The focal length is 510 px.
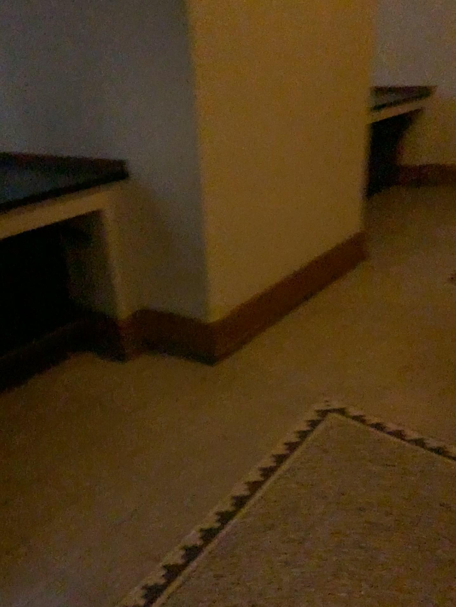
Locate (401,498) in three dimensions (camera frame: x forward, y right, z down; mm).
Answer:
(1687, 580, 669)

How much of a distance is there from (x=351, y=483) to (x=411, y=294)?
1.59 m

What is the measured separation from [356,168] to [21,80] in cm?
206

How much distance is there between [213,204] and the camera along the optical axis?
225cm

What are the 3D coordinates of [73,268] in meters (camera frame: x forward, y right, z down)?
(2.49, -0.75, -0.14)

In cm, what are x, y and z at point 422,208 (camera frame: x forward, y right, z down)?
(470, 181, -82)

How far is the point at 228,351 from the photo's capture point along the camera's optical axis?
2537 millimetres

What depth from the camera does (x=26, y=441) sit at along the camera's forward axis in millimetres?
2035

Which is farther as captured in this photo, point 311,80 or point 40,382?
point 311,80

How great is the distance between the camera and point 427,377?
229 cm

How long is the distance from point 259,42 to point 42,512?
2.06 m

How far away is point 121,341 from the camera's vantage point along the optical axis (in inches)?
100

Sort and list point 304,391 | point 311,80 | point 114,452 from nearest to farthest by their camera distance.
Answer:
1. point 114,452
2. point 304,391
3. point 311,80

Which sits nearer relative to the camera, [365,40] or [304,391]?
[304,391]

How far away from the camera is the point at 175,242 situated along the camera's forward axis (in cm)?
233

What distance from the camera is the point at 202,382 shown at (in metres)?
2.35

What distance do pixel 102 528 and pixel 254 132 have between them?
1.76 meters

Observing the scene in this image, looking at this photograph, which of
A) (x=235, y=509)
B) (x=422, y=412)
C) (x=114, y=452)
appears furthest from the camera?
(x=422, y=412)

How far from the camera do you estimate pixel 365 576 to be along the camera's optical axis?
1.44 metres

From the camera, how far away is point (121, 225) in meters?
2.40

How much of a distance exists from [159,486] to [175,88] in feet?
4.95

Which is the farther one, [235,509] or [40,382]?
[40,382]

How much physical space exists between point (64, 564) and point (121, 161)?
161cm
